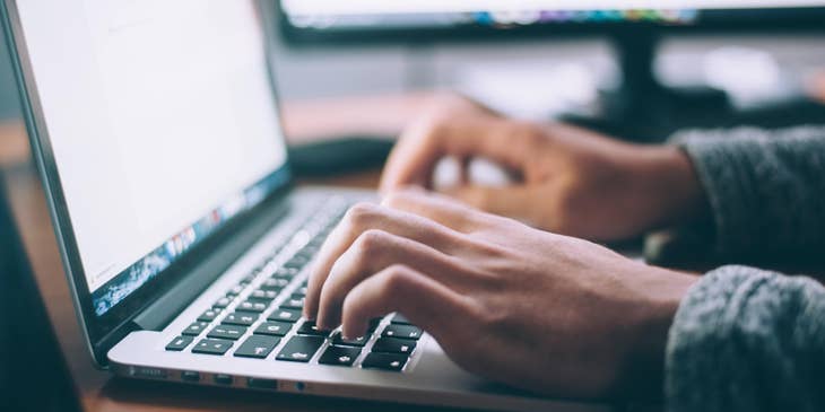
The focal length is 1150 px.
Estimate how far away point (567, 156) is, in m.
0.683
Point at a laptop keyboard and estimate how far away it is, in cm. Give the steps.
Pixel: (281, 320)
Opposite edges: (205, 310), (419, 329)
Apparent size = √((419 - 205)² + (329 - 310)²) = 215 px
Real size ≈ 10.0 cm
Distance = focal length × real size / apparent size = 1150 × 10.0 / 215 = 53.5 cm
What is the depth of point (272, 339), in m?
0.524
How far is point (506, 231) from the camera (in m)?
0.544
